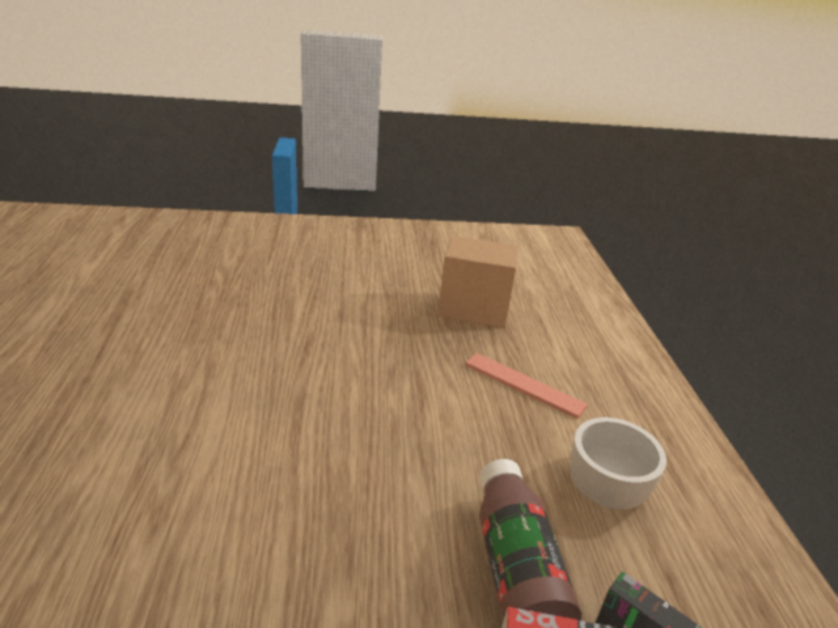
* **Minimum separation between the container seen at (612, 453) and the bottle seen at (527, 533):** 1.9 inches
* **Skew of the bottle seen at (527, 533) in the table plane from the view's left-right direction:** 83°
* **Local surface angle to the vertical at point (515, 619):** 88°
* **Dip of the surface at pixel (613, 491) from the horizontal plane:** 85°
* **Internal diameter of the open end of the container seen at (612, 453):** 2.3 inches
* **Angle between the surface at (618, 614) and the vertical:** 0°
